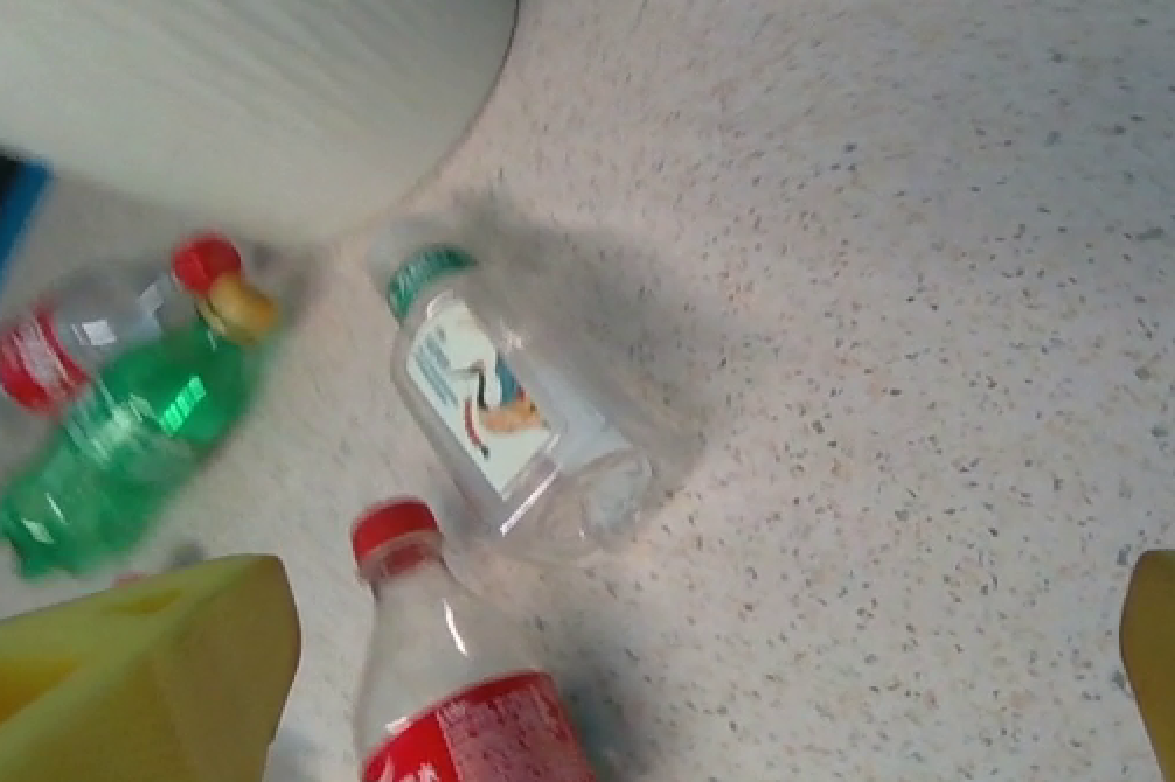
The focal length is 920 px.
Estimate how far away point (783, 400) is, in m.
0.315
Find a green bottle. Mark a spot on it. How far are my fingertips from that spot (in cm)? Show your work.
Where the fingertips would meet: pixel (706, 600), depth ≈ 9.3 cm
Green bottle: pixel (167, 402), depth ≈ 41.1 cm
Forward = object depth − fingertip depth = 41.1 − 9.3 = 31.8 cm
Right of the fingertips ≈ -23.9 cm
Down from the fingertips ≈ 2.9 cm
Distance = √(forward² + right² + down²) = √(31.8² + (-23.9)² + 2.9²) = 39.9 cm
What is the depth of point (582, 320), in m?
0.370
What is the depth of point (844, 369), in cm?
30.9
